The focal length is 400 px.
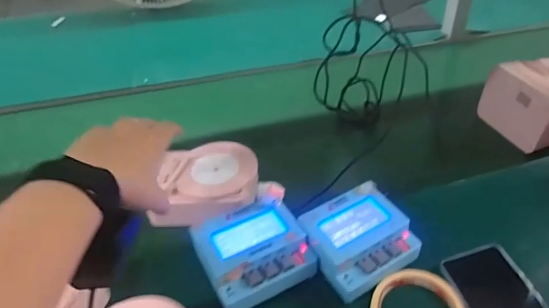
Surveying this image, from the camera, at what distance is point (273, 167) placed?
27.34 inches

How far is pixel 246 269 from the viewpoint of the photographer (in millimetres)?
397

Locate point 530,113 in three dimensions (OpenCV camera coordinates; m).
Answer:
(0.373, -0.059, 0.530)

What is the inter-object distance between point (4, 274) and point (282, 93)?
0.528 metres

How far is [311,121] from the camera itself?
68.8 cm

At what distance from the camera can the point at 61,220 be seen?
0.892 ft

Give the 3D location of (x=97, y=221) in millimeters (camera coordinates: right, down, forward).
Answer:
(-123, 49, 306)

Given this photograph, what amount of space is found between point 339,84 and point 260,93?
0.465 ft

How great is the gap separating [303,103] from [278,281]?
0.365 meters

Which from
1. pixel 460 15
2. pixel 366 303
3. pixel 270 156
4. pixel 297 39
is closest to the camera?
pixel 366 303

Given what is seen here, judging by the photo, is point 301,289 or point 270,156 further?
point 270,156

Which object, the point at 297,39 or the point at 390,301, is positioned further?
the point at 297,39

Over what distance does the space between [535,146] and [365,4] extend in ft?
1.956

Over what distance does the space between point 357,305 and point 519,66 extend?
1.485 ft

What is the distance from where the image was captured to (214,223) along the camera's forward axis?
0.440 meters

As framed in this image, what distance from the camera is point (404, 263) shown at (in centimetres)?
40.6

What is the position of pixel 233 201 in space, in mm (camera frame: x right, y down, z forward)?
(-46, 58, 490)

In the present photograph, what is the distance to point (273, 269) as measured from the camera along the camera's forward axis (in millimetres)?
399

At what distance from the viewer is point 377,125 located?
63.2cm

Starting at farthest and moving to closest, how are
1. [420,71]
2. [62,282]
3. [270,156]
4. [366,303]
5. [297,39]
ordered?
1. [297,39]
2. [270,156]
3. [420,71]
4. [366,303]
5. [62,282]

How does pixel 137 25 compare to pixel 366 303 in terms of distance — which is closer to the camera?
pixel 366 303

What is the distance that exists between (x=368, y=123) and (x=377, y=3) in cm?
51.2

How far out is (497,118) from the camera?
23.22 inches
